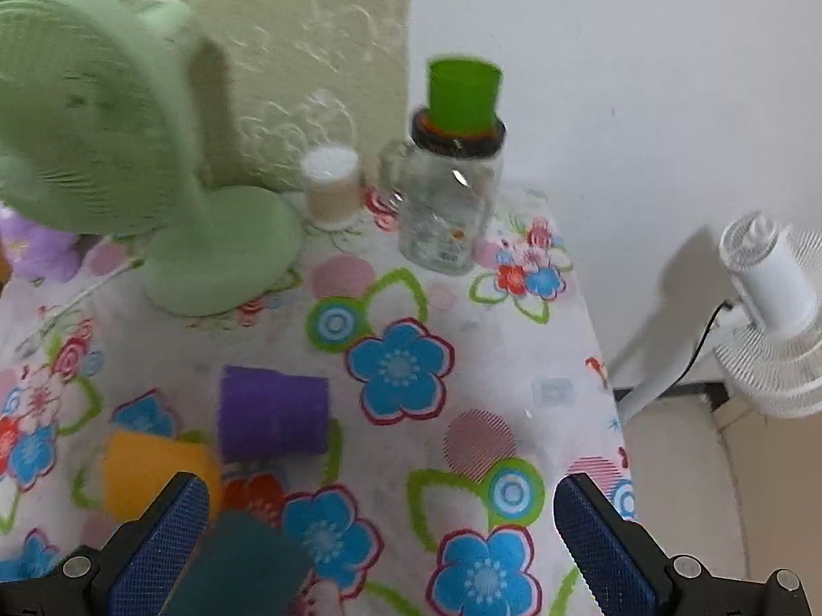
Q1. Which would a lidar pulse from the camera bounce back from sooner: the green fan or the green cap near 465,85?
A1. The green fan

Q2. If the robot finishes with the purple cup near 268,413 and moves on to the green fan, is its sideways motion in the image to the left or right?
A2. Left

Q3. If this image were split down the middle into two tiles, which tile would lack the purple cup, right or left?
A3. Right

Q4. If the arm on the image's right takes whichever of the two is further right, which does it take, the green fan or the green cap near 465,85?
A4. The green cap

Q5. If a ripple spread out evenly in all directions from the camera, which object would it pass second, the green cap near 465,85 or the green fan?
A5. The green cap

